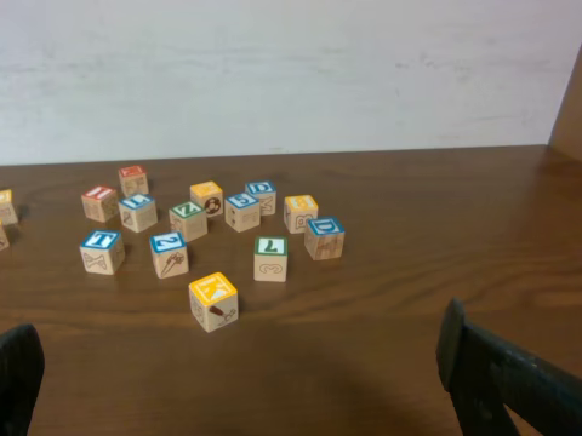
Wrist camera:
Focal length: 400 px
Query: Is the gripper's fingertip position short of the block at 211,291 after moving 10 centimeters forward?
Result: Yes.
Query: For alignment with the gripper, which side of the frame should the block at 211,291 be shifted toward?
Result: Right.
